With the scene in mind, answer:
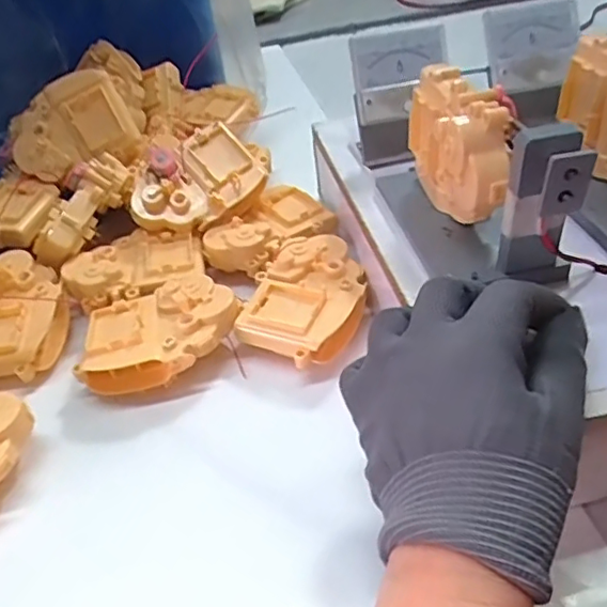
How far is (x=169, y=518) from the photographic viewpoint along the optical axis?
329 mm

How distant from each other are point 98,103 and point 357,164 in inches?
8.58

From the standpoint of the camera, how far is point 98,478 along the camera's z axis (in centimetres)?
34.4

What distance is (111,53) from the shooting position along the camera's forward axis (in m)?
0.545

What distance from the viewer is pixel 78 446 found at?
36.0 cm

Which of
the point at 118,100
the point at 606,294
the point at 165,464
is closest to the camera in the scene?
the point at 606,294

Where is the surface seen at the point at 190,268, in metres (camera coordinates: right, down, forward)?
(-0.079, -0.024, 0.431)

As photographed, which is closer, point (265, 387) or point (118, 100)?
point (265, 387)

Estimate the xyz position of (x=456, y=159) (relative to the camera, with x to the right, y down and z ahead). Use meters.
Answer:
(0.077, -0.072, 0.307)

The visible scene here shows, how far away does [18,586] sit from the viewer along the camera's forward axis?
0.306 m

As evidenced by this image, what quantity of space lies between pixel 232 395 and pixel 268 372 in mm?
28

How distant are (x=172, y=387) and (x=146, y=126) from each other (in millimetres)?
271

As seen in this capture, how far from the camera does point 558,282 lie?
1.066ft

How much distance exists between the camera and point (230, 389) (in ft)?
1.248

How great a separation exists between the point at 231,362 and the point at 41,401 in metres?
0.122

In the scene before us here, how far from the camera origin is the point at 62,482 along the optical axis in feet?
1.124

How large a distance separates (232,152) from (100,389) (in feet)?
0.688

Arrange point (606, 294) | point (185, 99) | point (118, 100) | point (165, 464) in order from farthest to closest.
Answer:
point (185, 99), point (118, 100), point (165, 464), point (606, 294)

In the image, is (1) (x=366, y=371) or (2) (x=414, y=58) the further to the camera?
(2) (x=414, y=58)

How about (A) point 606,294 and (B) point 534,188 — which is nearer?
(B) point 534,188

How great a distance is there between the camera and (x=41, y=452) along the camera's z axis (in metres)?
0.358

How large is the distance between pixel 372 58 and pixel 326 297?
6.72 inches

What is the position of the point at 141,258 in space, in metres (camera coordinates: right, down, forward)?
(-0.117, -0.033, 0.444)
